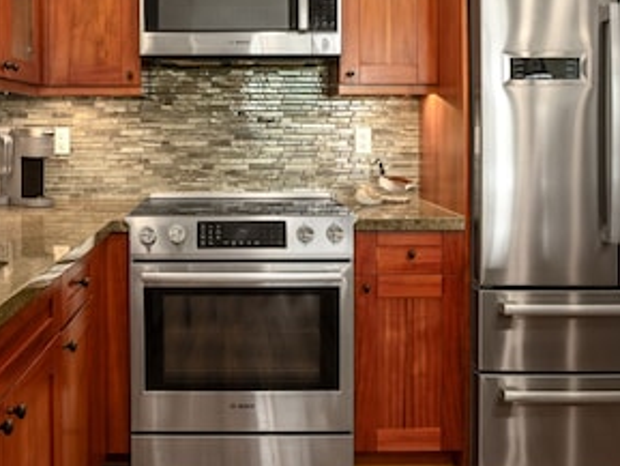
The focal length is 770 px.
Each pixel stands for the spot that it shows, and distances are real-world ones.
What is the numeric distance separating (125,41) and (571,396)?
81.4 inches

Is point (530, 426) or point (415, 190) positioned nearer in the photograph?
point (530, 426)

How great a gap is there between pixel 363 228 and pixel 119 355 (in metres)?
0.95

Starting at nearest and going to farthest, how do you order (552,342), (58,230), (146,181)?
1. (58,230)
2. (552,342)
3. (146,181)

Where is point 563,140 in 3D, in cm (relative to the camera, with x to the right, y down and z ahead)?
(84, -32, 266)

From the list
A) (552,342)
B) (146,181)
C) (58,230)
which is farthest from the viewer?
(146,181)

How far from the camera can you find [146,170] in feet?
10.7

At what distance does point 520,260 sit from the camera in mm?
2712

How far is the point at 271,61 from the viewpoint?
3.20 m

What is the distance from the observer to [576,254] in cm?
271

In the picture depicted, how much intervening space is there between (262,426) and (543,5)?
171 cm

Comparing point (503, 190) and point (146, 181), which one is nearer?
point (503, 190)

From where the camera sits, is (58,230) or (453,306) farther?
(453,306)

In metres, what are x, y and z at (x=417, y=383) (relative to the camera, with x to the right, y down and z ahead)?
(0.37, 0.52, 2.84)

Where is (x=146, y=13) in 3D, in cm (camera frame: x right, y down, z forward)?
(-62, -83, 282)

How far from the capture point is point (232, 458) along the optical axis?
8.88ft

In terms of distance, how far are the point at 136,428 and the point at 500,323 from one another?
1292 millimetres

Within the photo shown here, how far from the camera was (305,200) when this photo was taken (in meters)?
3.11

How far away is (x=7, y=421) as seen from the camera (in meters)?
1.48

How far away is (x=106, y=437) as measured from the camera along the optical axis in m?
2.69

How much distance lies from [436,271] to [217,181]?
1.03 metres

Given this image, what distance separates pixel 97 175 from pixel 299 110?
2.99ft

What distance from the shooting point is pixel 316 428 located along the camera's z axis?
2.73m
